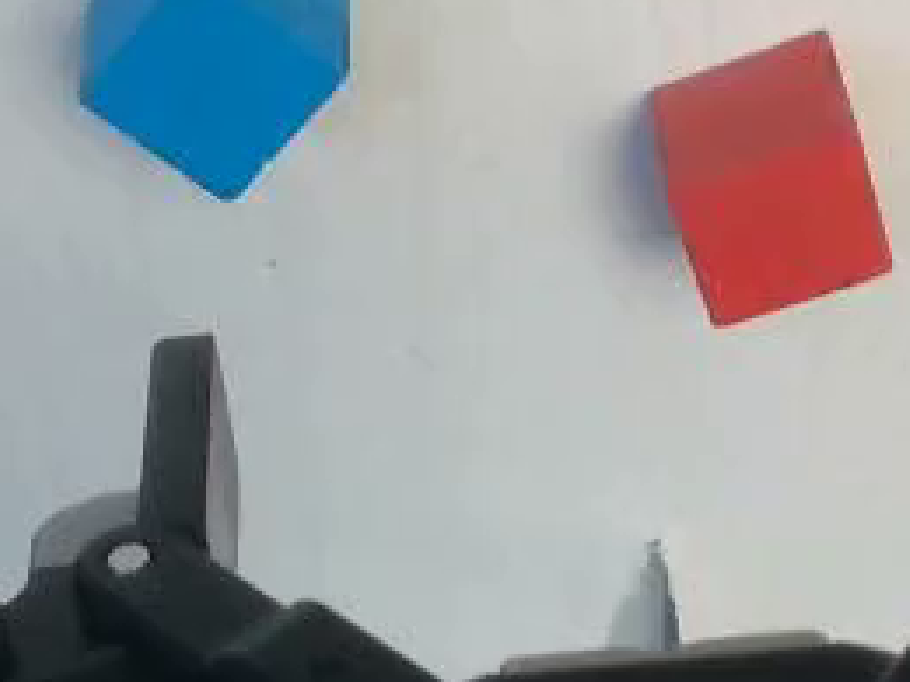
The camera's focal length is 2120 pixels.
A curtain drawn across the picture starting from the left side would cover which first, the blue cube at [218, 29] or the red cube at [768, 180]?
Answer:
The blue cube
Could the gripper sweep through the whole left half of the photo and hit the red cube at [768, 180]?
Answer:
No
Is it true that the blue cube at [218, 29] is anywhere but the left half of the image?
Answer:
No
